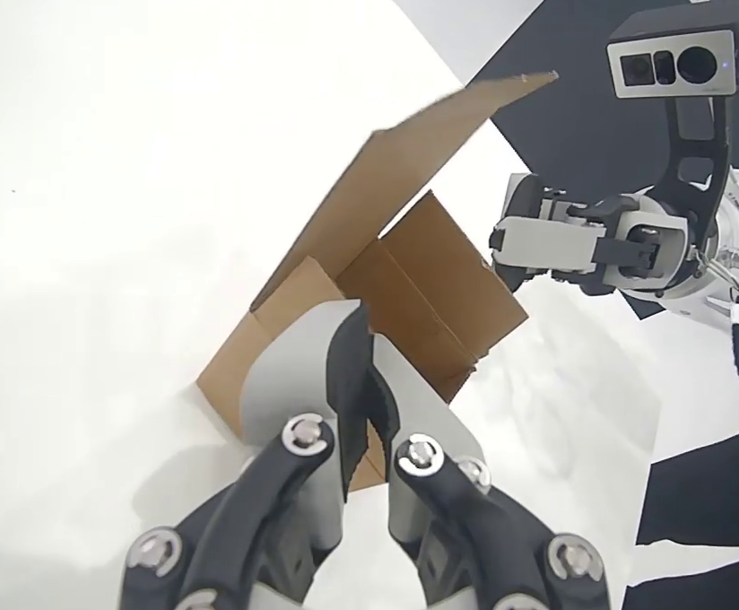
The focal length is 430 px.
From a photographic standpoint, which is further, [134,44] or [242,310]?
[134,44]

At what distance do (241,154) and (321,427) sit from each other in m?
0.260

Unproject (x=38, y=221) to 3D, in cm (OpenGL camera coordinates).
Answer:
(-16.2, 4.2, -20.5)

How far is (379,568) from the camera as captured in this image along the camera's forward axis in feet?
0.718

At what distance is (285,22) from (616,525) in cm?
52.8

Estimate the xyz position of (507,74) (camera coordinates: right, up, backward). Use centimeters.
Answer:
(32.6, 54.5, -105.0)

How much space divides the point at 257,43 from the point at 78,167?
0.203m

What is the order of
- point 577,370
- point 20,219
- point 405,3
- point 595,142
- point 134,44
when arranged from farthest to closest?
point 405,3 > point 595,142 > point 577,370 > point 134,44 > point 20,219

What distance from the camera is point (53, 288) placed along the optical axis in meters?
0.196

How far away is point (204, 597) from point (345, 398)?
54 millimetres

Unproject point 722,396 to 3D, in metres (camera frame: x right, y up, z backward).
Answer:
(2.238, -0.573, -2.608)

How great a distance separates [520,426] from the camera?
1.102ft

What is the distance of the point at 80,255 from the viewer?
209 mm

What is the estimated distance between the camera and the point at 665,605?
671 millimetres

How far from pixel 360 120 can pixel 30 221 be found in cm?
27.8

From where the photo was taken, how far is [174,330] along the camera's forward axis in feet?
0.718

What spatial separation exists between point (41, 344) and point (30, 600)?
103 mm

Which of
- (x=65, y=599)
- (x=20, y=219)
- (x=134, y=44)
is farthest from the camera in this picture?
(x=134, y=44)

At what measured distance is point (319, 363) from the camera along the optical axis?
9.6 cm

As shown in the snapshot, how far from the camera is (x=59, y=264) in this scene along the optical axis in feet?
0.661

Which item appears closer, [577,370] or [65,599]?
[65,599]

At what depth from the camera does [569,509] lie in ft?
1.062

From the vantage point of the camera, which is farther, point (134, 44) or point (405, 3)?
point (405, 3)
